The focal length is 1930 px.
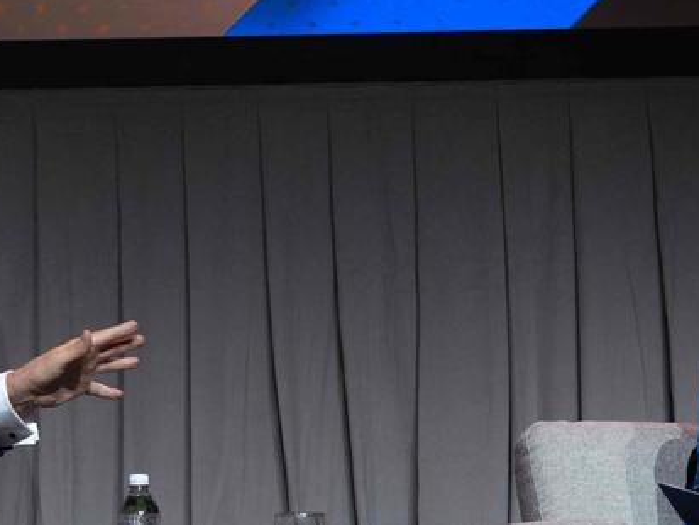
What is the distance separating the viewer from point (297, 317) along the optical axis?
5.38 meters

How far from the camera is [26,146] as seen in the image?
17.5 feet

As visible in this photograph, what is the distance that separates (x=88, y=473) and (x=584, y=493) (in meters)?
2.27

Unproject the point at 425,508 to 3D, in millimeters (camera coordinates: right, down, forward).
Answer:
(206, 671, 5286)

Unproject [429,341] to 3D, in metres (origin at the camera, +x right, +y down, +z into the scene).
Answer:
(0.22, 0.22, 5.38)

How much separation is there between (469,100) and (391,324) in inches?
25.8

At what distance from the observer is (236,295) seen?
212 inches

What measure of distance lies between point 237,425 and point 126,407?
31 cm

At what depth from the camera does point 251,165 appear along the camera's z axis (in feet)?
17.7

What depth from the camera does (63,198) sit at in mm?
5349

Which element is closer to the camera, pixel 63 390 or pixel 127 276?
pixel 63 390

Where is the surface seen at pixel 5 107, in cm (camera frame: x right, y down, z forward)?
(-95, -43, 533)

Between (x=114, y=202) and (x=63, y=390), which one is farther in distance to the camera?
(x=114, y=202)

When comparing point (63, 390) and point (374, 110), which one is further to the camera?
point (374, 110)

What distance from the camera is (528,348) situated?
5398 millimetres

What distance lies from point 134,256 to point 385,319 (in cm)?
72

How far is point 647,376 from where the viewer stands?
5403 mm

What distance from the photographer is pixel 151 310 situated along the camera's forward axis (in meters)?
5.35

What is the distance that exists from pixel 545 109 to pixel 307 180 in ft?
2.25

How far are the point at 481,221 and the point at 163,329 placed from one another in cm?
93

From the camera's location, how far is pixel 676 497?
2.75 m
